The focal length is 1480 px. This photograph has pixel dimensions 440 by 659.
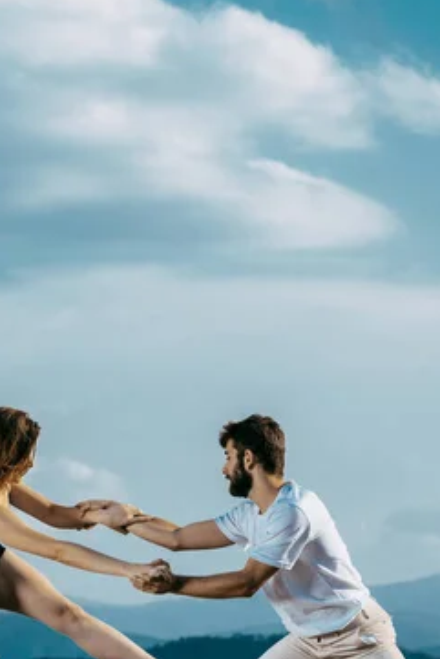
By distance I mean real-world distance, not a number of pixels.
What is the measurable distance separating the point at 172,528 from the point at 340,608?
154cm

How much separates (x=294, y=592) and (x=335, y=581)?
26 centimetres

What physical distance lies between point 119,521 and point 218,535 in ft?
2.79

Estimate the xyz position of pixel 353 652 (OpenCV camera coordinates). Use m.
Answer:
(0.84, 2.04, 9.31)

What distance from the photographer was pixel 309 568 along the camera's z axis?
30.4ft

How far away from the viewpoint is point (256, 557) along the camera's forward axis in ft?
30.0

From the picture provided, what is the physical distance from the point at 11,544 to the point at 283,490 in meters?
1.73

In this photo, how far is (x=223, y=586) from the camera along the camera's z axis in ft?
30.1

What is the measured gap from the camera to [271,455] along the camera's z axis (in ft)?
30.8

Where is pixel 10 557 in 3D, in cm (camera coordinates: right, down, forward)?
(-134, 146, 947)

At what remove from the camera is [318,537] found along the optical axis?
925 cm

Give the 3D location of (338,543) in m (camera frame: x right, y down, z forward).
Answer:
(0.76, 1.36, 9.41)

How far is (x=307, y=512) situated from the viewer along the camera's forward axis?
920 cm

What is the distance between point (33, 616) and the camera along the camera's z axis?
30.9ft

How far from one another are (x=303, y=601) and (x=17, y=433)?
6.84 ft

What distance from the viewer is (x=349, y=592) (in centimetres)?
933

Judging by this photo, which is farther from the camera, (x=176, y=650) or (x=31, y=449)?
(x=176, y=650)

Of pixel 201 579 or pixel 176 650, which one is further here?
pixel 176 650

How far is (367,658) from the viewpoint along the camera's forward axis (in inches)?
366

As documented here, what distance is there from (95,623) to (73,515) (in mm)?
1243
